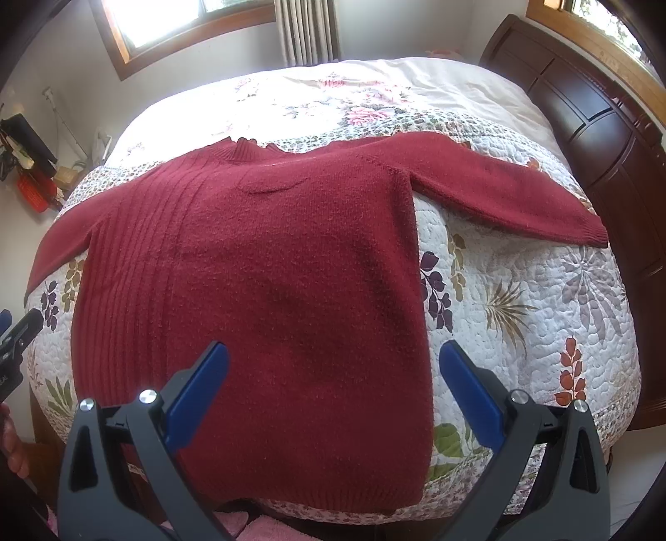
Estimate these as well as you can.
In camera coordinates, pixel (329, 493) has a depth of 0.161 meters.
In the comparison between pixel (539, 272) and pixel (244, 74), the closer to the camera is pixel (539, 272).
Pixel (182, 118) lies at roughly 0.804 meters from the camera.
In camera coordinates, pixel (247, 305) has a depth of 0.209 meters.
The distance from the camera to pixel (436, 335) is 0.234 meters.
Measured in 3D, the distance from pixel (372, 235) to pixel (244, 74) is 1.905 meters.
